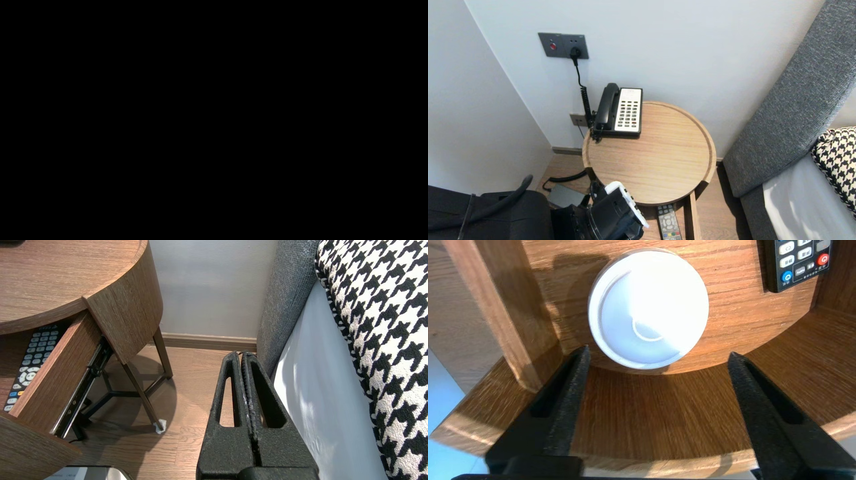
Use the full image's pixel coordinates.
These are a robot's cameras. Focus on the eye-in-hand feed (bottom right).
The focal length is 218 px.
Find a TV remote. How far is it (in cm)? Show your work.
Location: (796, 263)
Edge pixels: (765, 266), (829, 266)
Size in pixels = 829 − 765 = 64 px
Actual size ≈ 5.3 cm
Distance = focal length × actual size / size in pixels = 218 × 5.3 / 64 = 18.1 cm
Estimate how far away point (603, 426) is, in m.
0.156
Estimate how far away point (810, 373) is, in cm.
18.0
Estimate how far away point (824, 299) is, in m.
0.203
